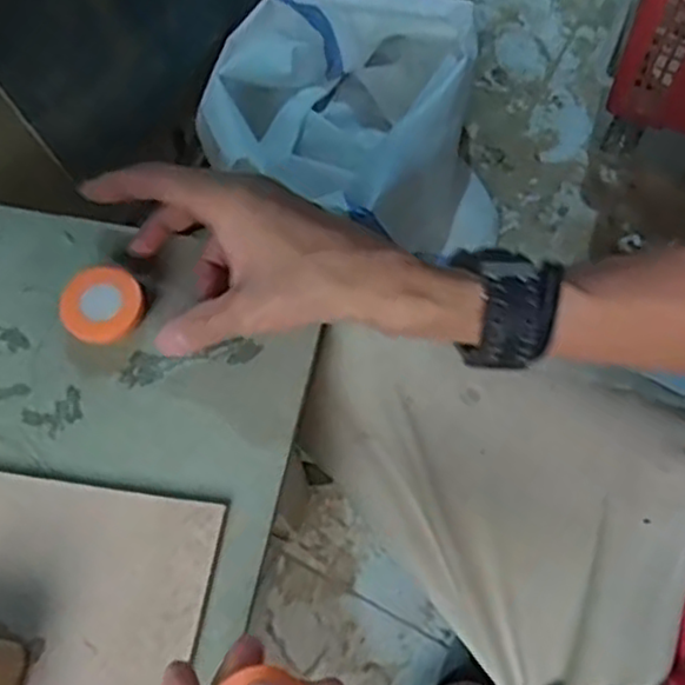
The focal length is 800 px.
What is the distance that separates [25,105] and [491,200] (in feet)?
1.859

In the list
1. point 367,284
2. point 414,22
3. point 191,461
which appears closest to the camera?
point 367,284

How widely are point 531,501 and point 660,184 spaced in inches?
29.67

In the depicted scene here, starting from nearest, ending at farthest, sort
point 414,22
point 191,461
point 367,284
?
point 367,284 → point 191,461 → point 414,22

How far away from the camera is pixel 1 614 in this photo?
1.171 ft

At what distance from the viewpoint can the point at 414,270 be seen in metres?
0.350

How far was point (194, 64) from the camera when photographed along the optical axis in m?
0.992

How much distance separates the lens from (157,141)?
101.0 cm

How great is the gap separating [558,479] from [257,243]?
19.7 cm

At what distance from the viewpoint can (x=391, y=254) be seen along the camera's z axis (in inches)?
13.73

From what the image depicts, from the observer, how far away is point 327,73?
1.104 metres

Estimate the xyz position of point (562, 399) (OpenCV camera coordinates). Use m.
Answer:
(0.115, 0.030, 0.418)

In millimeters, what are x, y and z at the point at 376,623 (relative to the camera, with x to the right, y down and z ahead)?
(36, 294, 857)

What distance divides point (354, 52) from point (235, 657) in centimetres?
94.1

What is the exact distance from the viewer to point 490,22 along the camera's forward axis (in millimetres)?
1208

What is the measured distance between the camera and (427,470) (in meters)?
0.436

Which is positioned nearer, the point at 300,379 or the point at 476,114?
the point at 300,379

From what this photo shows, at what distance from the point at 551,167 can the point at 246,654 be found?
898 millimetres

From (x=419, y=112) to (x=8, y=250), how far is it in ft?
1.817

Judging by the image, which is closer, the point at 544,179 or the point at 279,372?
the point at 279,372

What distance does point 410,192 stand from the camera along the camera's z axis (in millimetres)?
904

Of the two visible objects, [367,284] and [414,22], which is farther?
[414,22]

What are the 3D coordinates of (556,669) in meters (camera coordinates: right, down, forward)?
(0.115, 0.175, 0.437)
